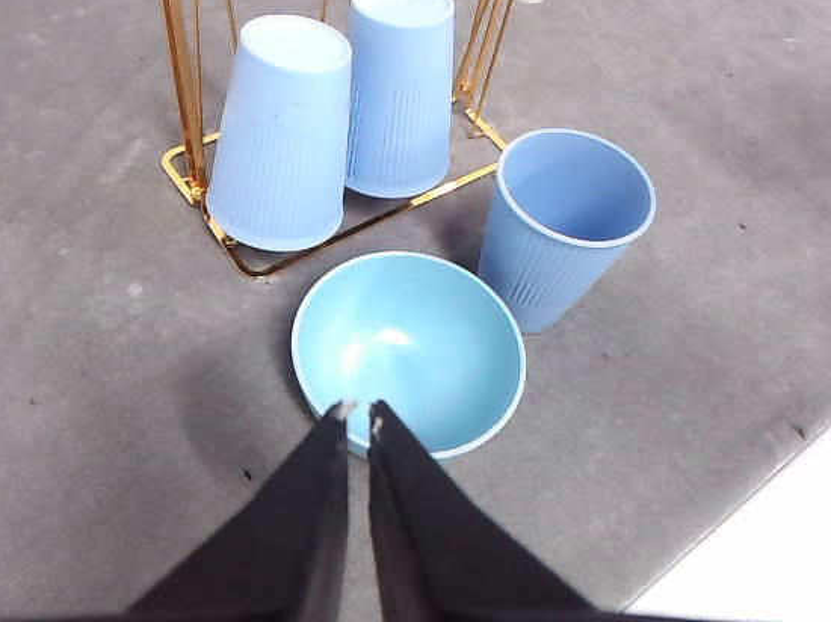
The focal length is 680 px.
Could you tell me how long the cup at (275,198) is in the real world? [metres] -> Somewhere around 0.126 metres.
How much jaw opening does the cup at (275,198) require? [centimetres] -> About 6.6 centimetres, judging by the image.
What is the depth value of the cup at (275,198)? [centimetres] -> That's 37.0 centimetres.
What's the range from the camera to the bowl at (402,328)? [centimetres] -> The depth is 40.2 centimetres.
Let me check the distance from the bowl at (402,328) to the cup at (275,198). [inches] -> Just about 4.2 inches.
